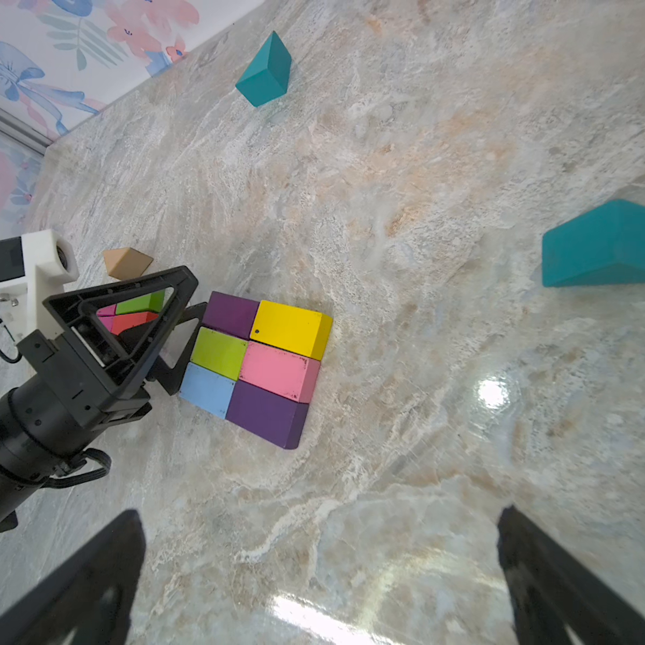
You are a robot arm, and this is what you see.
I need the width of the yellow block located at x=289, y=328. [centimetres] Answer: About 3.0 cm across.
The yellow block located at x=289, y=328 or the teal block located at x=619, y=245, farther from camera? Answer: Probably the yellow block.
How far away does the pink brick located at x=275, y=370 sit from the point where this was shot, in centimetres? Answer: Estimated at 26.1 cm.
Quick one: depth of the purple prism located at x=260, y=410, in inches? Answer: Close to 10.2 in.
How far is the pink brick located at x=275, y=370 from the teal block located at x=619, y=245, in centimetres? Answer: Close to 20.6 cm.
